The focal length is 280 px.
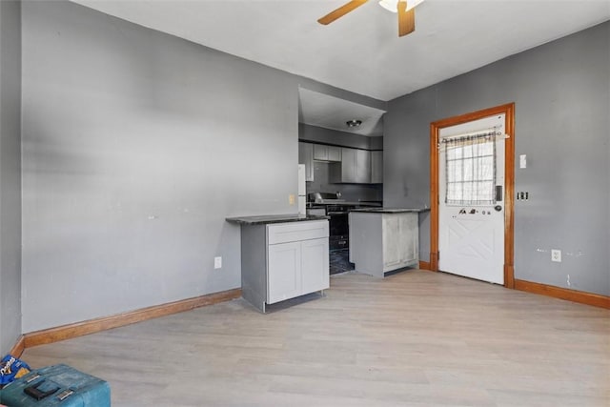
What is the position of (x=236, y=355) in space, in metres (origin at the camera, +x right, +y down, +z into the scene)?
(-0.45, 0.99, 1.84)

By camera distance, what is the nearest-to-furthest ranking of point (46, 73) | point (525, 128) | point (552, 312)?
point (46, 73) → point (552, 312) → point (525, 128)

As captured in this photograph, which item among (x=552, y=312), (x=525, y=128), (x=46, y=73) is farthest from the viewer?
(x=525, y=128)

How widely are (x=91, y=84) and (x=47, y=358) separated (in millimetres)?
1964

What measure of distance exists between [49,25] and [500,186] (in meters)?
4.43

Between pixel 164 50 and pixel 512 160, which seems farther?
pixel 512 160

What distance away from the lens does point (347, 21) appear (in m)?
2.40

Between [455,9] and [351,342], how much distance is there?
270 cm

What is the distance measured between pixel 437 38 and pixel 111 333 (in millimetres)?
3800

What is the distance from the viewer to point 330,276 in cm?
369

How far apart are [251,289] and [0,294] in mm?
1713

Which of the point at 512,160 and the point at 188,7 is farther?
the point at 512,160

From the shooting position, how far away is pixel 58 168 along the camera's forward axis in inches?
81.3

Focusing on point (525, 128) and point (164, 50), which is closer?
point (164, 50)

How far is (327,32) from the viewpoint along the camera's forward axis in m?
2.57

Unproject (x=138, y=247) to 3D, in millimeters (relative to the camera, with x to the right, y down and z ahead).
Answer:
(-1410, 372, 2387)

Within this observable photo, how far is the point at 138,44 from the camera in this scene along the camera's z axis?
2.41 meters

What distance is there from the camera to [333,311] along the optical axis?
2.56 meters

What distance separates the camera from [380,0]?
2.04 meters

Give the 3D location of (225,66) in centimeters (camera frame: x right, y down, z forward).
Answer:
(-82, -141, 289)

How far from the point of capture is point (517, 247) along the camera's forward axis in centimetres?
310

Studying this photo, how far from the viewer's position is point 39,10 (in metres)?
2.02

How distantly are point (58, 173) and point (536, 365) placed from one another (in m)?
3.42
